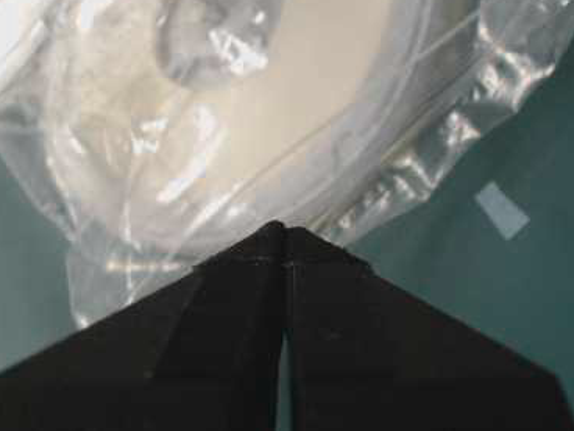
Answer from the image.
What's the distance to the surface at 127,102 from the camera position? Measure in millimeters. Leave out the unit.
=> 366
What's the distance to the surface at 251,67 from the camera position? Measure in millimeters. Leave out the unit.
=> 339
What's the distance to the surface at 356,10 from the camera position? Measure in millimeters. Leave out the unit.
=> 320
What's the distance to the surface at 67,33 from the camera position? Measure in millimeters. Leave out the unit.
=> 392
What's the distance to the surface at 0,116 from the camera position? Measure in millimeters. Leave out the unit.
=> 407
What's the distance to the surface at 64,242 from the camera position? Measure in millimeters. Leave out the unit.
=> 376
